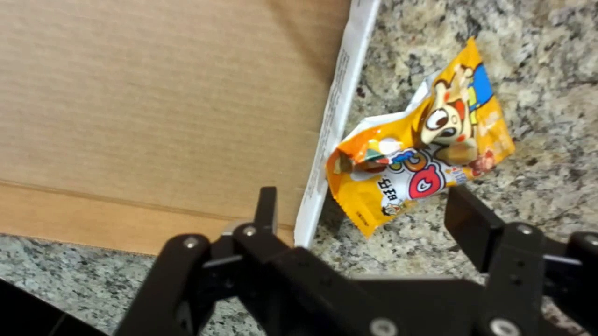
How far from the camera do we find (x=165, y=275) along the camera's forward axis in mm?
94

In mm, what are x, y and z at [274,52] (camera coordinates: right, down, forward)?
(-15, -65, 192)

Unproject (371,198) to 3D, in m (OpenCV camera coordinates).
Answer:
(0.042, 0.018, 0.207)

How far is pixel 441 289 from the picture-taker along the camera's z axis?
92mm

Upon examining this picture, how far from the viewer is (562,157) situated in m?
0.223

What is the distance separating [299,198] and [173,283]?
0.516 ft

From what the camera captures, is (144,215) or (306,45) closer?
(306,45)

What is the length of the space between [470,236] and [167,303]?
11.6cm

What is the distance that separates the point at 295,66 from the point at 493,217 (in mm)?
127

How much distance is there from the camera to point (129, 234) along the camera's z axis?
0.849 ft

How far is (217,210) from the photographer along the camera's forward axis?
0.824 ft

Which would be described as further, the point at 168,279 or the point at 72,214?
the point at 72,214

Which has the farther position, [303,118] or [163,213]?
[163,213]

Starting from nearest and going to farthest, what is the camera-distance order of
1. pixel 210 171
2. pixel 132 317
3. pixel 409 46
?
pixel 132 317 < pixel 409 46 < pixel 210 171

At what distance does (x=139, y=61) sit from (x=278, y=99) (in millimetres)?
81

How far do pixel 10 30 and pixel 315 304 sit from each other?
22.4 cm

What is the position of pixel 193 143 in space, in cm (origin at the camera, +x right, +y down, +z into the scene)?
(-7.0, -1.7, 22.2)

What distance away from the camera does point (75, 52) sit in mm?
194

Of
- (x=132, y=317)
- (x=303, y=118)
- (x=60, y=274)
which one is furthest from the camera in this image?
(x=60, y=274)

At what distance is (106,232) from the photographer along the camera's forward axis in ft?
0.846

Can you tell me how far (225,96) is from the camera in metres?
0.206

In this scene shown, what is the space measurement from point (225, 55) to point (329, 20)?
0.198ft

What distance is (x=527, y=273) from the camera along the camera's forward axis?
8.9cm
